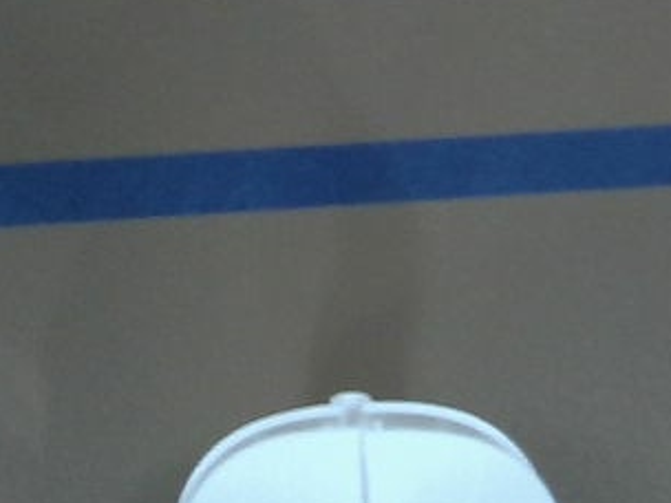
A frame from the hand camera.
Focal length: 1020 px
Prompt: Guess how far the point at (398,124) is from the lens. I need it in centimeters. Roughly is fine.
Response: Looks like 16 cm.

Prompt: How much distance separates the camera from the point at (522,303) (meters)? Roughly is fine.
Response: The camera is 0.17 m from the point at (522,303).

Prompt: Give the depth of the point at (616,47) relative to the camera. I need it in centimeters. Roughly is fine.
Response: The depth is 16 cm.

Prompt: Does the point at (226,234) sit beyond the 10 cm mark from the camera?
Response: Yep

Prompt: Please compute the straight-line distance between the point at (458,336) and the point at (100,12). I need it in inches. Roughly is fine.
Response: Approximately 3 in.

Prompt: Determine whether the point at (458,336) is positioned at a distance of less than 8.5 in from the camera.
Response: Yep

